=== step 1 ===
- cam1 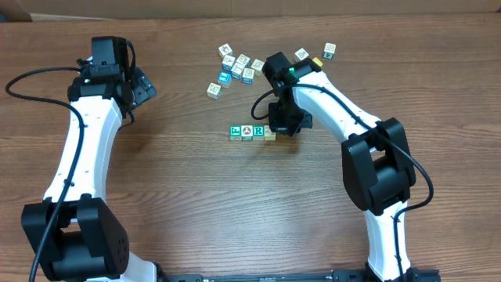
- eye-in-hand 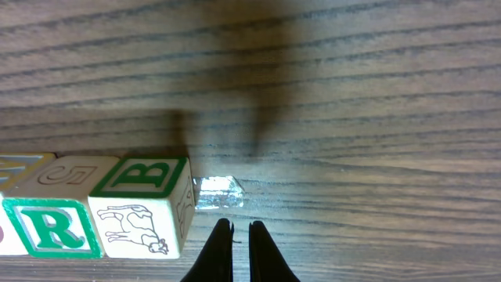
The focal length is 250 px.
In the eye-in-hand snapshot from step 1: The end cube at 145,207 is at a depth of 8.9 centimeters.
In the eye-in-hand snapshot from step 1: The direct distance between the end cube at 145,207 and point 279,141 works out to 5.8 centimeters.
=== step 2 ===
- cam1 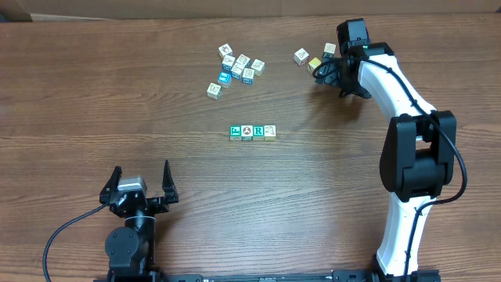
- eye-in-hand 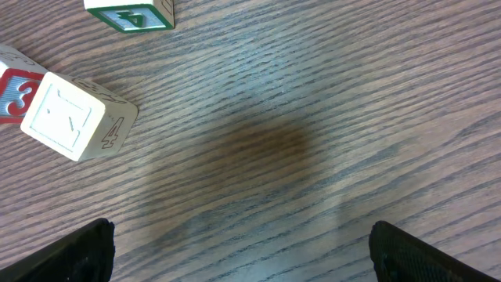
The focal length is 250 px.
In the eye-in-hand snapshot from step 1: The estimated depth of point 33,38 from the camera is 9.3 centimeters.
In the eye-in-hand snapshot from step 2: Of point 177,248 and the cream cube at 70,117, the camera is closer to the cream cube at 70,117.
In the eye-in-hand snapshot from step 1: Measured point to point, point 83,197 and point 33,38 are 6.2 centimeters apart.
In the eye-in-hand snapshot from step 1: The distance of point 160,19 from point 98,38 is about 2.5 centimeters.
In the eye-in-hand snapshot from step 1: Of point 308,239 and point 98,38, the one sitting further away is point 308,239.
